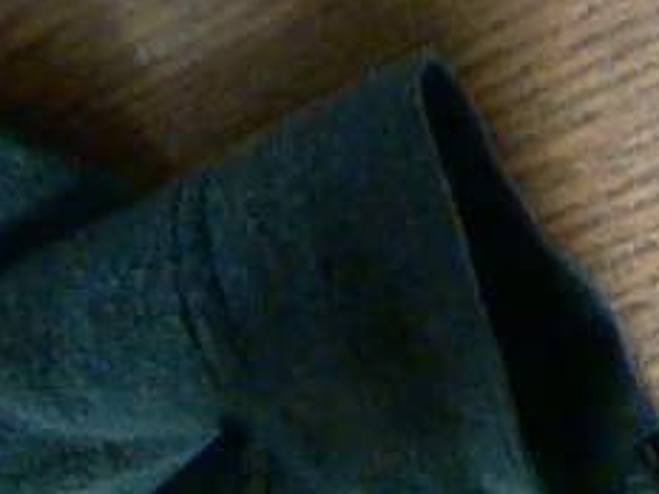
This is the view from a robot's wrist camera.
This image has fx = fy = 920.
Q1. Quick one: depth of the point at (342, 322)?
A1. 9 cm.

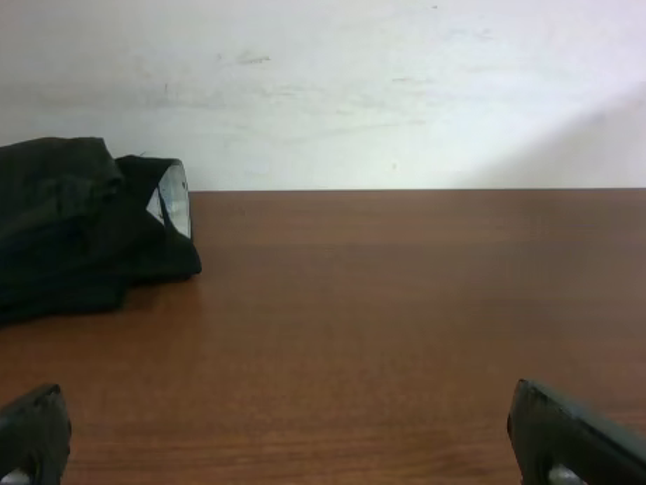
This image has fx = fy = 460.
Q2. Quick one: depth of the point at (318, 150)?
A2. 61 cm.

